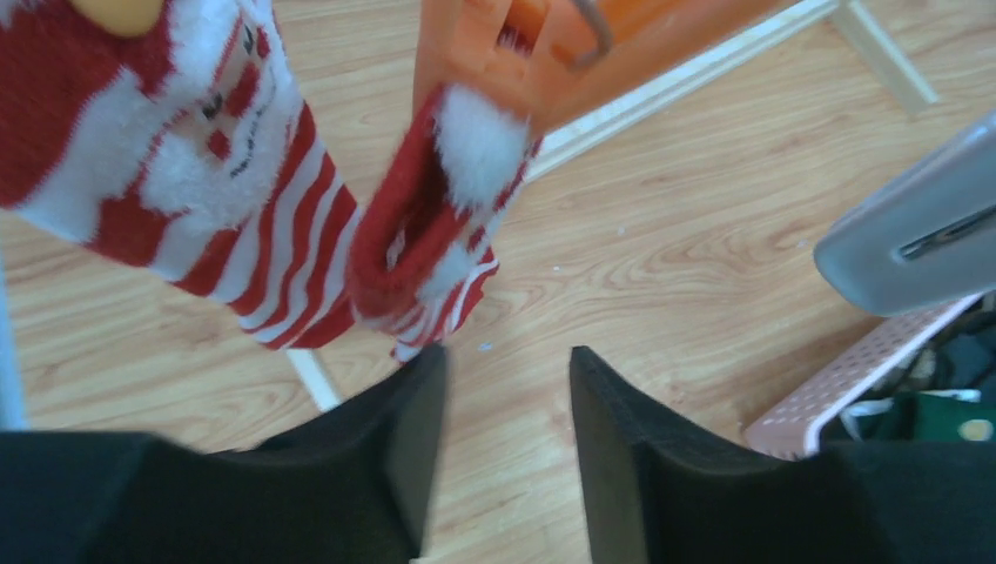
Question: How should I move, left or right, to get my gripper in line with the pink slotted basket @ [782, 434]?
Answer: right

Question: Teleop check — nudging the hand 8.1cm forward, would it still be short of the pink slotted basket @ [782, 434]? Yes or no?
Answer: No.

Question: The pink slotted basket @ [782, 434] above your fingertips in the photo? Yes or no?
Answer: No.

